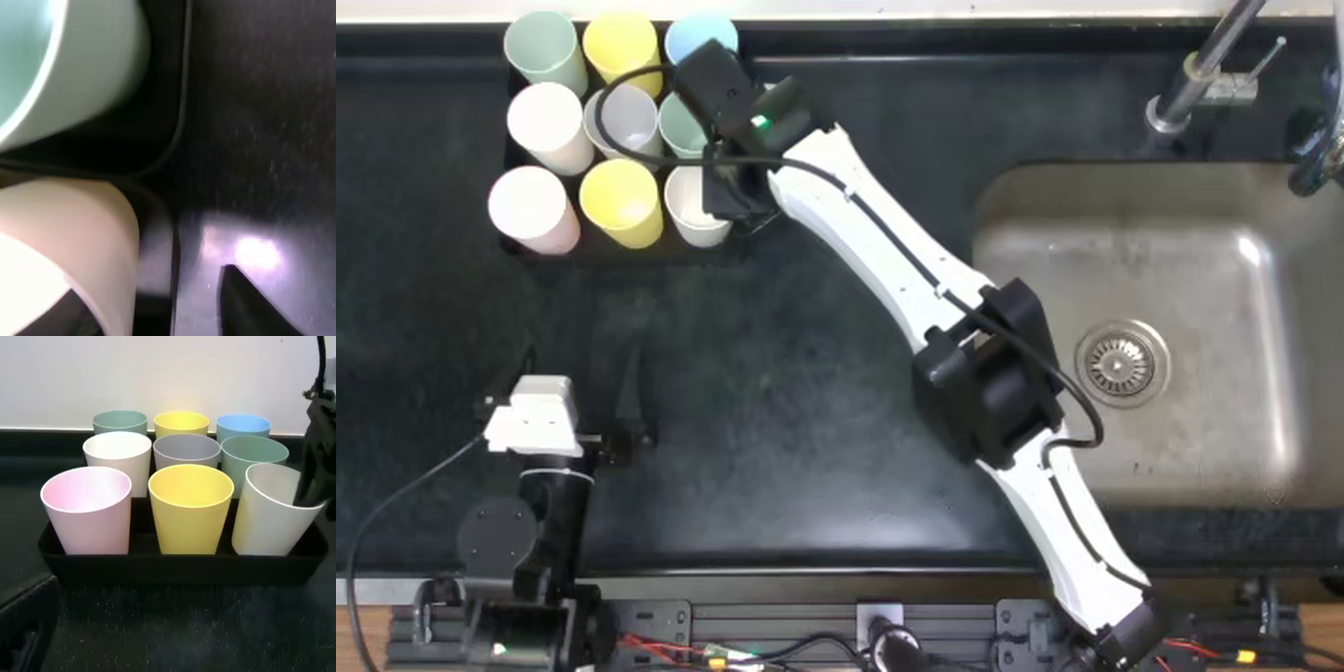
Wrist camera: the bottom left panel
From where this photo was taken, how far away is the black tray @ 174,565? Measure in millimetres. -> ~273 mm
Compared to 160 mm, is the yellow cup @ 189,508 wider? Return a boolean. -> false
